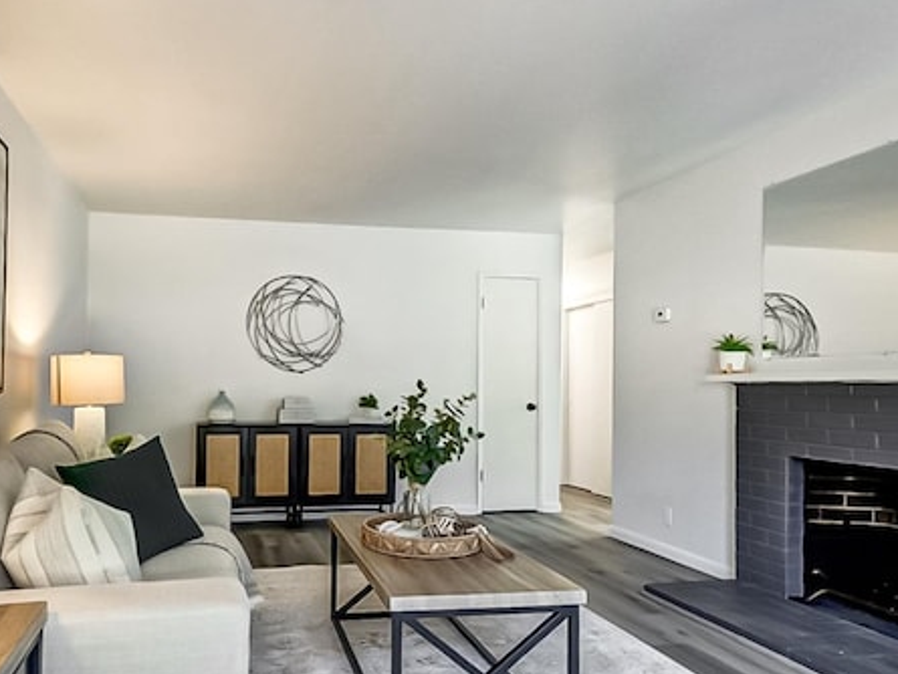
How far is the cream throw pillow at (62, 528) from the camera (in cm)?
195.7
